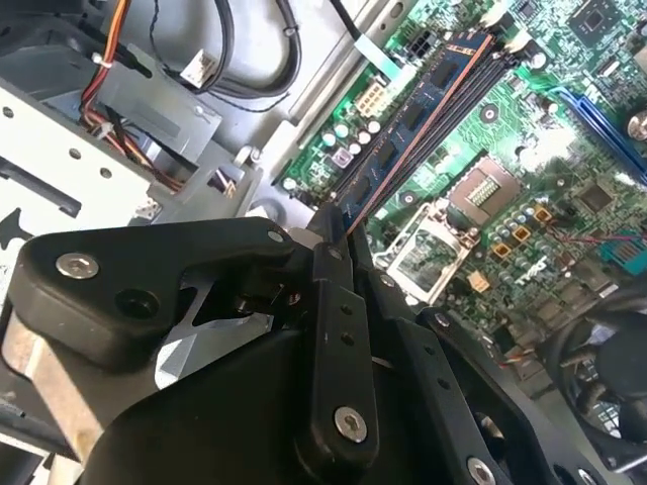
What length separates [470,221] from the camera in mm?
292

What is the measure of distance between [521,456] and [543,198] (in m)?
0.247

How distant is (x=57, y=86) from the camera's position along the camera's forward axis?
20.6 cm

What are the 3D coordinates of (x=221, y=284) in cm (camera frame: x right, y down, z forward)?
(-2.5, 1.1, 9.9)

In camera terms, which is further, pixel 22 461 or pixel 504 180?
pixel 22 461

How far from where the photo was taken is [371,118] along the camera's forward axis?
252 millimetres

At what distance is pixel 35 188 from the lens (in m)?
0.129

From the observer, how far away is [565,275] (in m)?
0.314

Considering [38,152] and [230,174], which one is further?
[230,174]

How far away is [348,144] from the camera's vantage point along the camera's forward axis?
0.262 meters

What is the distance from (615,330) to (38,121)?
0.314 m

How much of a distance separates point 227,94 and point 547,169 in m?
0.222

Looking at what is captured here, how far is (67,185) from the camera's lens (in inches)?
5.03

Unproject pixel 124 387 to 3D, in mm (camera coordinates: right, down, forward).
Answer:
(-32, 24, 65)

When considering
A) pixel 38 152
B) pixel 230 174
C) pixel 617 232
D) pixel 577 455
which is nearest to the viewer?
pixel 577 455

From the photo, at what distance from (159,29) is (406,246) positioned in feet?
0.704

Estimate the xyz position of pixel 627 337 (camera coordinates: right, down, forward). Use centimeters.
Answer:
(18.6, 5.9, 24.1)

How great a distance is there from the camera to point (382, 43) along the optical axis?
0.244 m

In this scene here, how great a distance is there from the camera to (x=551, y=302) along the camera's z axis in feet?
1.064

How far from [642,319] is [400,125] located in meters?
0.211

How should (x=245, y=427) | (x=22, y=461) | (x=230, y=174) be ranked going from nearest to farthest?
1. (x=245, y=427)
2. (x=230, y=174)
3. (x=22, y=461)
